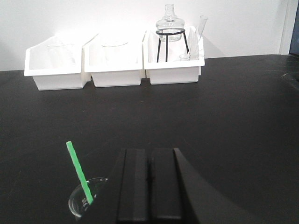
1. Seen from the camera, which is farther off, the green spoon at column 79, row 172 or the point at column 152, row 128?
the point at column 152, row 128
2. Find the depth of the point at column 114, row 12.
75.7cm
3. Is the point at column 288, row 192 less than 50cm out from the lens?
yes
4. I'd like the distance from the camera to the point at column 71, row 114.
52.0cm
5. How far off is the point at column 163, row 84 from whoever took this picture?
63.0cm
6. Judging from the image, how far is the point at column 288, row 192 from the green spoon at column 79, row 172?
26.1cm
